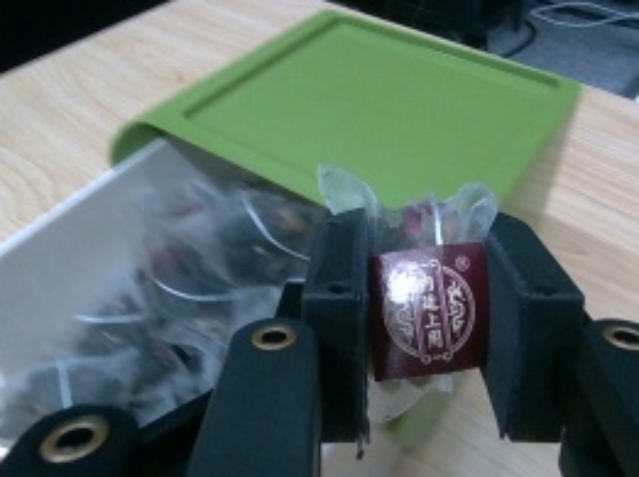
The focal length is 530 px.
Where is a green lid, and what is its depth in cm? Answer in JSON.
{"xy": [361, 96], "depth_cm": 22.5}
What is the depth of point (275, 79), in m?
0.23
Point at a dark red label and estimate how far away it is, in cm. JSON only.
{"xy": [429, 309], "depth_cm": 8.9}
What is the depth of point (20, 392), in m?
0.19
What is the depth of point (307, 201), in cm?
17.8
